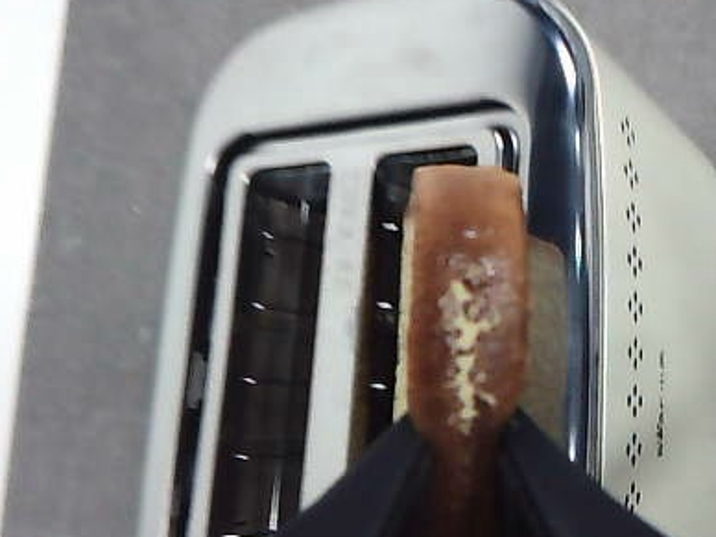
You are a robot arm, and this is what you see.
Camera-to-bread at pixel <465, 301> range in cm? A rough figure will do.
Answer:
I'd say 11 cm.
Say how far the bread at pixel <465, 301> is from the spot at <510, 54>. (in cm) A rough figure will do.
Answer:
Close to 14 cm.
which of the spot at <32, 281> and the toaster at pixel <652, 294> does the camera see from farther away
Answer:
The spot at <32, 281> sits farther back.
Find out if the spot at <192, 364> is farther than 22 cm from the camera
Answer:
yes
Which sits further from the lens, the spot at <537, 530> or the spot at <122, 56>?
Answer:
The spot at <122, 56> is the more distant one.
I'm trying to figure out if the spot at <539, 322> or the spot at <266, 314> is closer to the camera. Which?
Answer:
The spot at <539, 322>.
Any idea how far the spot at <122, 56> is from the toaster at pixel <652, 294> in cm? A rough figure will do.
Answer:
Roughly 51 cm in a straight line.
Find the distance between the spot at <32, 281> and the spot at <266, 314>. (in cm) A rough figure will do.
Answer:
42 cm
